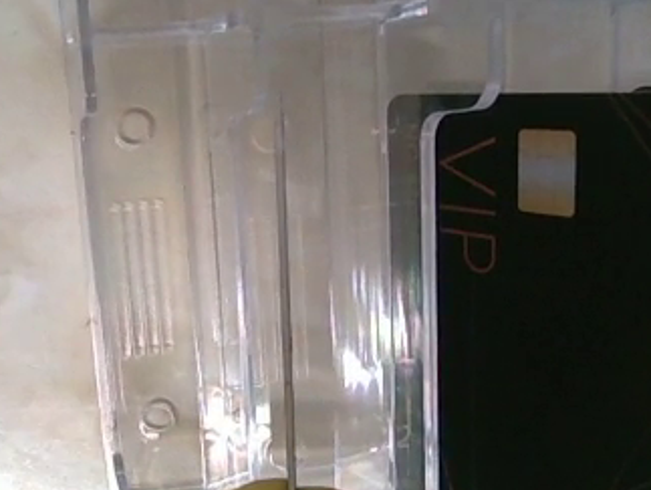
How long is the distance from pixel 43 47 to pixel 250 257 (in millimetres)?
59

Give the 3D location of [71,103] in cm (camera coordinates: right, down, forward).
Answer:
(-5.0, -2.8, 15.4)

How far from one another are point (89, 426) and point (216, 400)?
0.090 feet

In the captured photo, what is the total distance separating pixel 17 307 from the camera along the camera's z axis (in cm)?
16.0

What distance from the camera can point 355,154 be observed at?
15.0 centimetres

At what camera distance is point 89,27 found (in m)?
0.152

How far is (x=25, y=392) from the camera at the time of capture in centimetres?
16.4

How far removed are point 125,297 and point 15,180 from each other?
3.2 cm

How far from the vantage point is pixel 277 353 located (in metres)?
0.171

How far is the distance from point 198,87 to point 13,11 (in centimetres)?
3.8

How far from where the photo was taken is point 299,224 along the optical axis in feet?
0.542

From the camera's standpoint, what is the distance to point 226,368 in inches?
6.73

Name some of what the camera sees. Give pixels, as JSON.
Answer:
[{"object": "black cards", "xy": [595, 402]}, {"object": "clear rack", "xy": [172, 138]}]

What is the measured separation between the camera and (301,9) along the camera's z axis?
149 mm

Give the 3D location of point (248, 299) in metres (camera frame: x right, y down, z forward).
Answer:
(-0.016, 0.011, 0.169)
